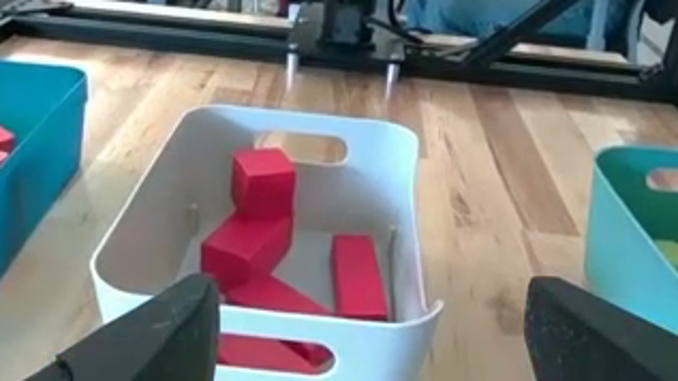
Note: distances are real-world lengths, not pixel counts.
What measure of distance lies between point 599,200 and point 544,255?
0.077m

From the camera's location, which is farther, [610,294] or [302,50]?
[302,50]

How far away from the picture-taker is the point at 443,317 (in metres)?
0.385

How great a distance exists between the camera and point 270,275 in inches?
15.53

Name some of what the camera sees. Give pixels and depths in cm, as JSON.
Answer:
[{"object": "grey bin", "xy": [255, 281], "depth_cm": 36.8}, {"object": "table", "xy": [490, 195], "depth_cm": 51.9}]

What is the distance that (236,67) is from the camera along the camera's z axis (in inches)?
28.29

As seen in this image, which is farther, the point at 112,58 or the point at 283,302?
the point at 112,58

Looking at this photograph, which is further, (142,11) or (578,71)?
(142,11)

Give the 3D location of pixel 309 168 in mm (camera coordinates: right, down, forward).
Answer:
(-19, -14, 427)

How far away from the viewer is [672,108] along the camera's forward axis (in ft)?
2.433

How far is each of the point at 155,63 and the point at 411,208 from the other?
431 millimetres

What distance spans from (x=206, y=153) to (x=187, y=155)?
0.049 ft

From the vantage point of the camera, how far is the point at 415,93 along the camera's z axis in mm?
704

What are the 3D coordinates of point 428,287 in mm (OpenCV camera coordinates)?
(52, 57, 408)

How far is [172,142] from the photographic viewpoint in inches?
14.78

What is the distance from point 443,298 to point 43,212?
10.01 inches

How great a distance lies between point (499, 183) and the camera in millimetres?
542

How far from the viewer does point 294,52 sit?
0.721m
